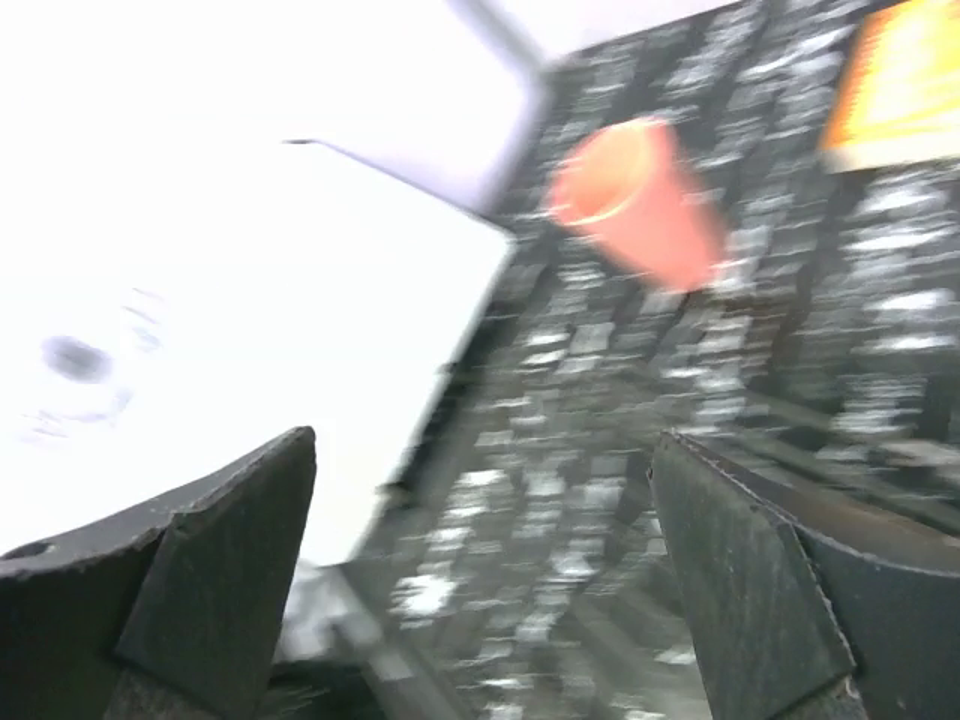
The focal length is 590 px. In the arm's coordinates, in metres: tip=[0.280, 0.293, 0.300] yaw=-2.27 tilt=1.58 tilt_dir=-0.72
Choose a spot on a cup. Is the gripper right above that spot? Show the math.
Cup: at (597, 188)
Going straight down, the gripper lands at: (887, 656)
Offset right in the image ~ -0.029 m
Offset up in the image ~ 0.325 m
Image right, in the arm's axes = (cos(yaw), sin(yaw)) = (cos(-2.27), sin(-2.27)) = (-0.644, -0.765)
Image up, in the arm's axes = (-sin(yaw), cos(yaw)) = (0.765, -0.644)
Move = offset right * image right + offset up * image up = -0.029 * (-0.644, -0.765) + 0.325 * (0.765, -0.644) = (0.267, -0.187) m
Target = tip + move = (0.280, 0.293) + (0.267, -0.187) = (0.547, 0.106) m
Distance to move = sqrt(0.267**2 + (-0.187)**2) = 0.326 m
Lined up (within 0.02 m)? 0.326 >= 0.02, so no
